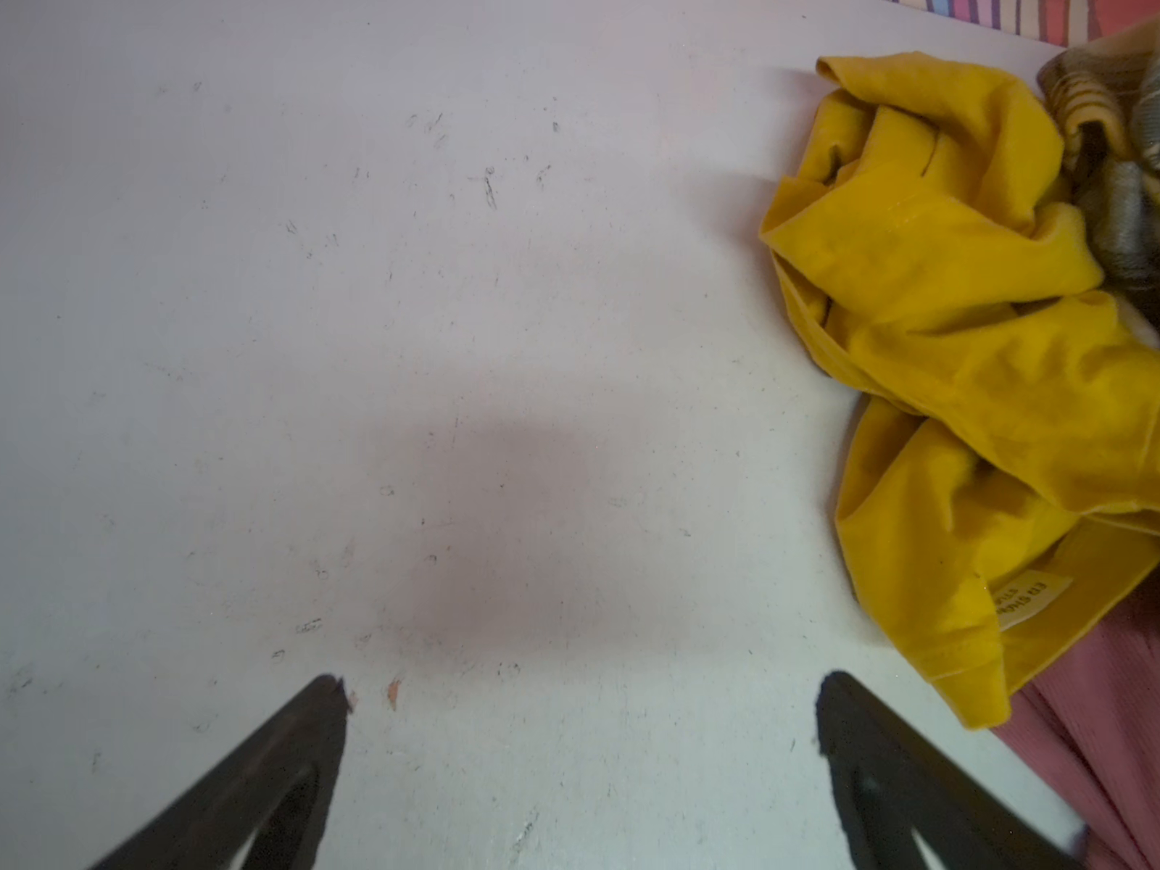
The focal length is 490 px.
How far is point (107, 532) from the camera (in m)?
0.162
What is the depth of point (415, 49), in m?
0.249
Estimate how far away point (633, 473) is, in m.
0.196
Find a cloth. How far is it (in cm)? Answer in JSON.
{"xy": [1032, 463], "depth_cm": 16.4}
